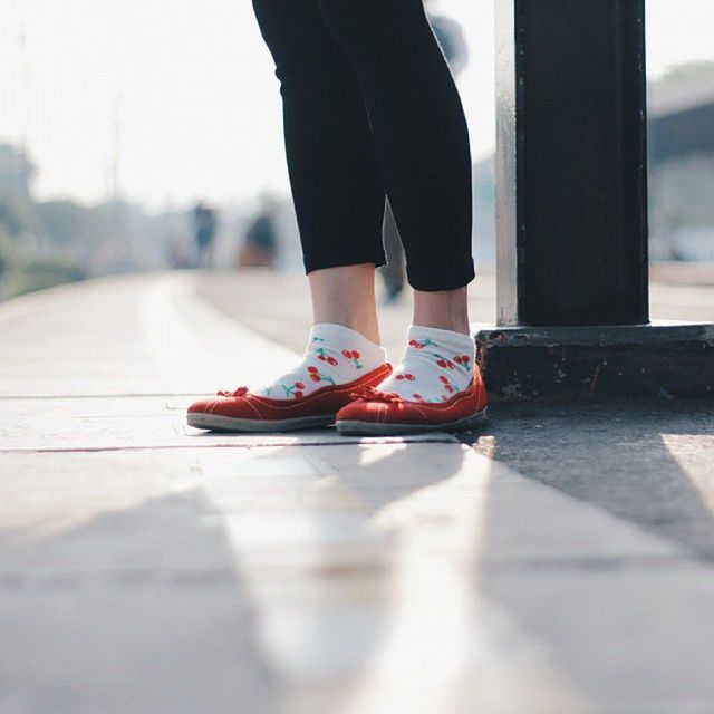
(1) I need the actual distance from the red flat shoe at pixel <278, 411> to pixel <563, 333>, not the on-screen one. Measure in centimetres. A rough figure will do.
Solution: 39 cm
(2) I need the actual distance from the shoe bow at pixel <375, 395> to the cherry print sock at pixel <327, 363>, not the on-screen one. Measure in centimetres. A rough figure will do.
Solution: 12 cm
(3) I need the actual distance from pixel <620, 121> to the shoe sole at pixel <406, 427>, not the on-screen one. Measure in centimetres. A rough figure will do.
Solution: 54 cm
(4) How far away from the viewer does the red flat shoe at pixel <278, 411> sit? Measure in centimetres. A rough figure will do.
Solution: 222 cm
